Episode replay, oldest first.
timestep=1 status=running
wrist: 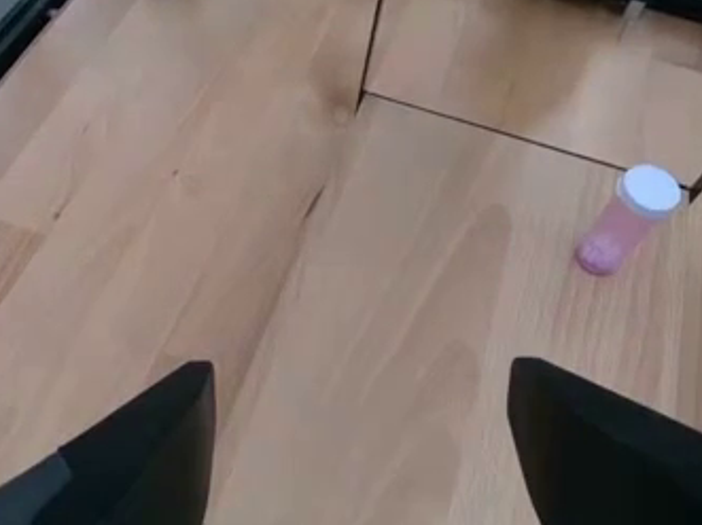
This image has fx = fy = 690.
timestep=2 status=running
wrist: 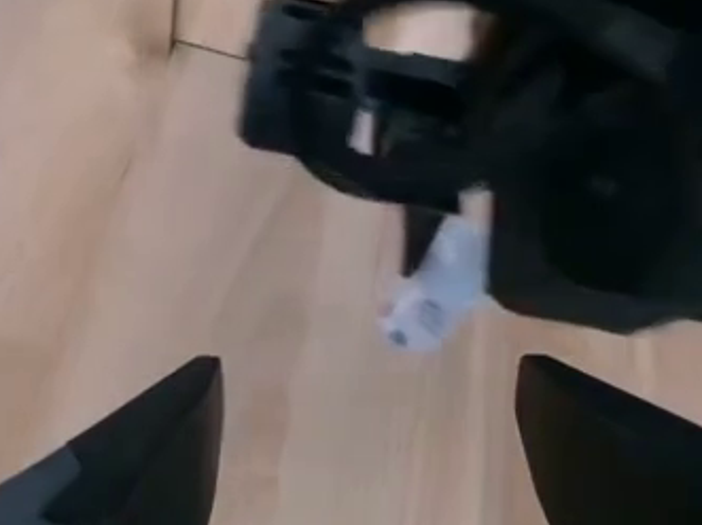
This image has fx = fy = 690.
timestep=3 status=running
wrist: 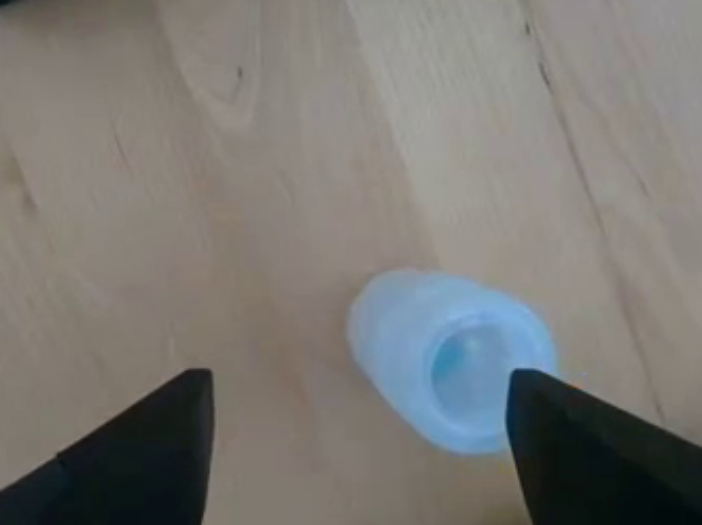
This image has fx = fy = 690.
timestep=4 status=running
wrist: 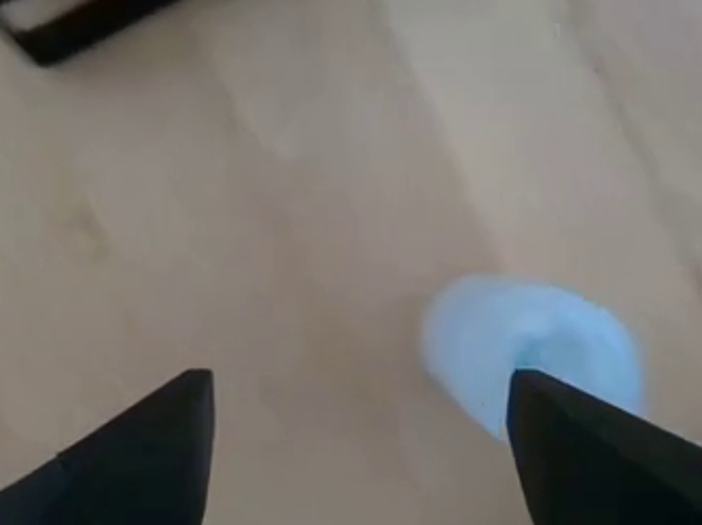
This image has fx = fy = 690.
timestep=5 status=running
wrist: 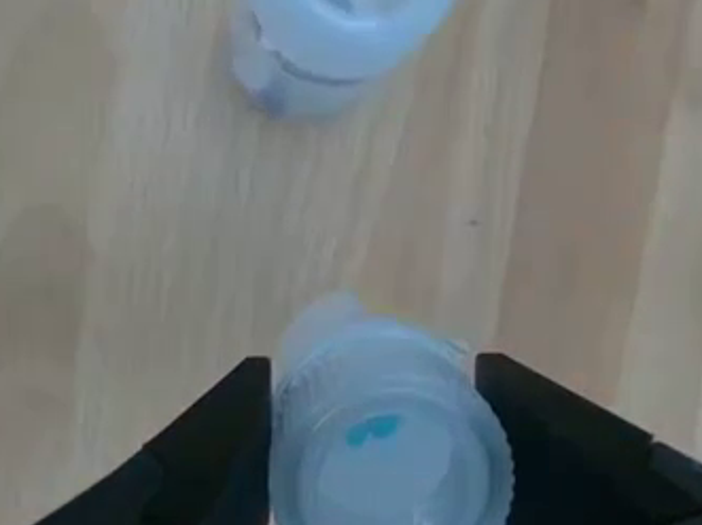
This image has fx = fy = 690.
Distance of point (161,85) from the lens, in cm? About 15.6 cm from the camera.
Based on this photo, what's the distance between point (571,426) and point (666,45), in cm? It's about 19.8 cm.
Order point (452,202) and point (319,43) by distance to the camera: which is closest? Pretty sure it's point (319,43).
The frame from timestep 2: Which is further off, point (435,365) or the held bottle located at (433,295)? Point (435,365), it's more distant.
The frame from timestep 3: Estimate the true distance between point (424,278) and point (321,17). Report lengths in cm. That's roughly 7.4 cm.
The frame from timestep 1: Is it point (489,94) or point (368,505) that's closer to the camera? Pretty sure it's point (368,505).
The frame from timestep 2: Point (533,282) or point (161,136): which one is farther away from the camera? Point (161,136) is the farther one.
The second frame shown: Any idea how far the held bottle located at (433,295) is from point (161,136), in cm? Somewhere around 17.4 cm.
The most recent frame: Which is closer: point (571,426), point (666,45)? Point (571,426) is closest.
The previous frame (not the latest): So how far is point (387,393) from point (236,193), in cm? ~6.8 cm
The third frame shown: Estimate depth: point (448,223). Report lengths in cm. Point (448,223) sits about 18.9 cm away.
